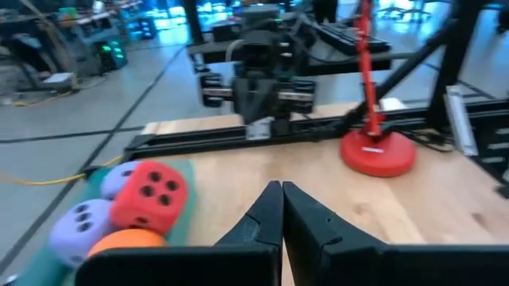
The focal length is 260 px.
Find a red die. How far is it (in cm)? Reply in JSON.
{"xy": [149, 203], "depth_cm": 32.8}
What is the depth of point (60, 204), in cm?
166.5
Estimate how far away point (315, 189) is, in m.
0.474
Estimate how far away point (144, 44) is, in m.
5.112
